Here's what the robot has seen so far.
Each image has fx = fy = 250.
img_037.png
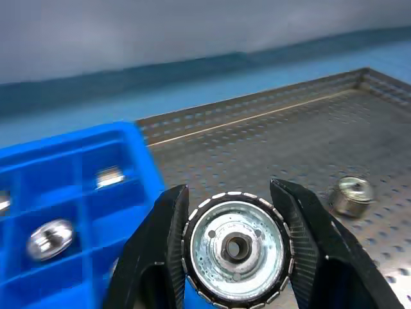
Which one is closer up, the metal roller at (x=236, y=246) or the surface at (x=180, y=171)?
metal roller at (x=236, y=246)

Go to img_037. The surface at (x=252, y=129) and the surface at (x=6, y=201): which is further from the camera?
surface at (x=252, y=129)

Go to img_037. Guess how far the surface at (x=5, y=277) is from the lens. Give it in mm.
183

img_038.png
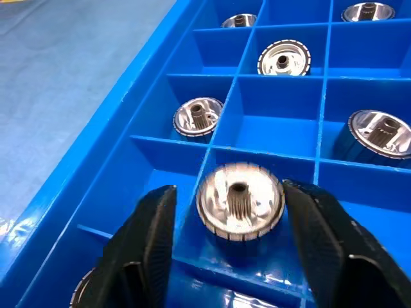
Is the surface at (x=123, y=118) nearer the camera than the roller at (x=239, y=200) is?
No

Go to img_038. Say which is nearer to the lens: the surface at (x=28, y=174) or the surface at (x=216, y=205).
surface at (x=216, y=205)

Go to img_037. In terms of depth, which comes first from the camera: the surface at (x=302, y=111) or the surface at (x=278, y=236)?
surface at (x=278, y=236)

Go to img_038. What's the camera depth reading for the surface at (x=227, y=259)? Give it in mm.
133

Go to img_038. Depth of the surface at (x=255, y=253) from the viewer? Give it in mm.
119

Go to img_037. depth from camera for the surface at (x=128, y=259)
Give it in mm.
64

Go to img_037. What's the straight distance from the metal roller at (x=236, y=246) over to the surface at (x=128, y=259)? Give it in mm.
36

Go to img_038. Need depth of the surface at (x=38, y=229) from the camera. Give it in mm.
102

